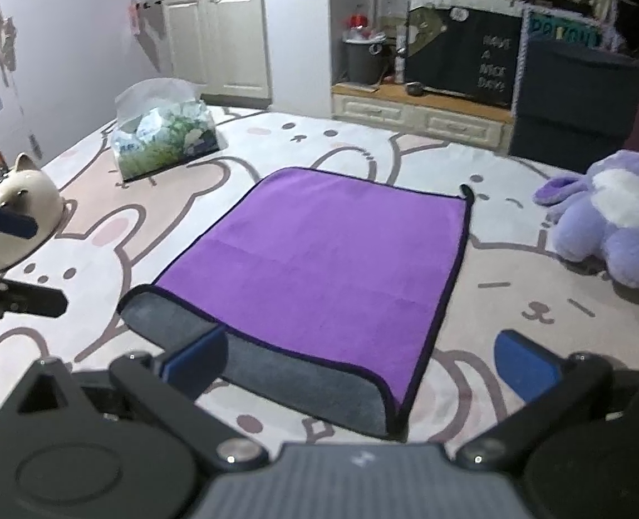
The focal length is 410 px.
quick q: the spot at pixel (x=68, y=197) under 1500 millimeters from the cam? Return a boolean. True
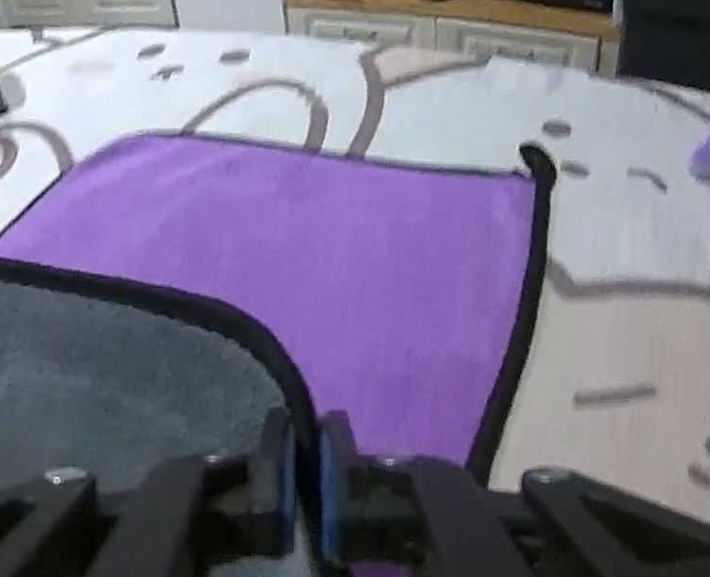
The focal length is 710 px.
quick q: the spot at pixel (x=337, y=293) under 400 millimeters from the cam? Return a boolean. True
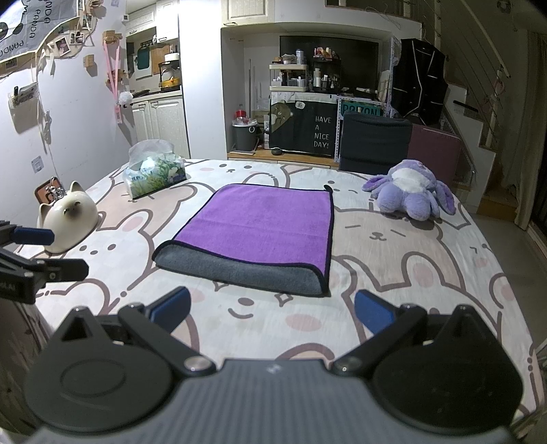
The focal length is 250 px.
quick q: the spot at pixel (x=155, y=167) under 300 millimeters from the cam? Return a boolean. False
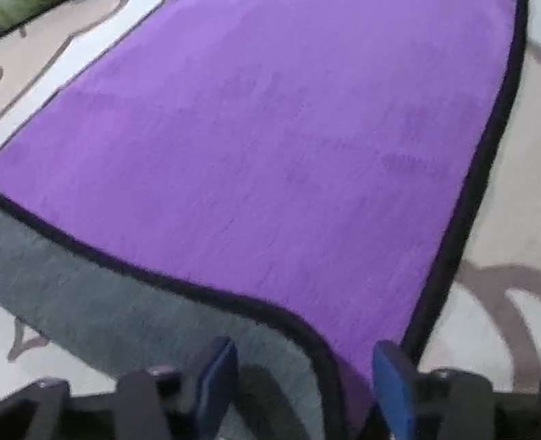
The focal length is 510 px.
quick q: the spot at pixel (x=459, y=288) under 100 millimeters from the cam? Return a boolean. False
